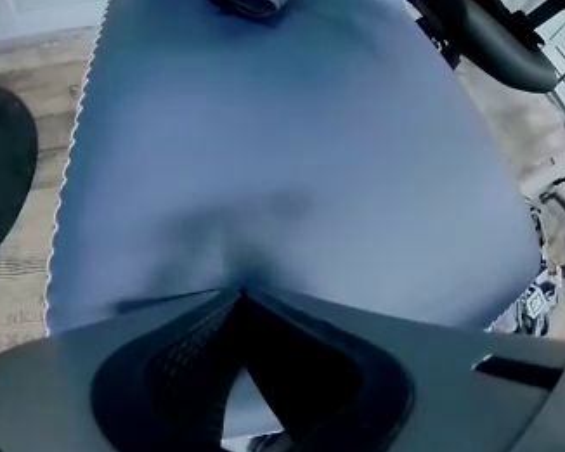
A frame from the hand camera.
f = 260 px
<question>Tell me if the blue seat at pixel 269,122 is nearer to the camera than 4.4 inches.
(a) Yes
(b) No</question>
<answer>b</answer>
<question>Which one is less deep in the scene, the spot at pixel 231,127 or the spot at pixel 361,116?
(a) the spot at pixel 361,116
(b) the spot at pixel 231,127</question>
<answer>b</answer>
<question>Estimate the distance from the camera to the spot at pixel 420,109.
(a) 8.0 inches
(b) 12.2 inches</question>
<answer>a</answer>
<question>Check if the spot at pixel 66,213 is closer to camera than the spot at pixel 290,42.
(a) Yes
(b) No</question>
<answer>a</answer>
<question>What distance is the spot at pixel 194,77 from the camera at?
(a) 5.4 inches
(b) 9.3 inches</question>
<answer>a</answer>
<question>I'd like the distance from the camera to the spot at pixel 245,219.
(a) 23.4 inches
(b) 5.0 inches
(c) 50.5 inches
(d) 10.9 inches</question>
<answer>b</answer>
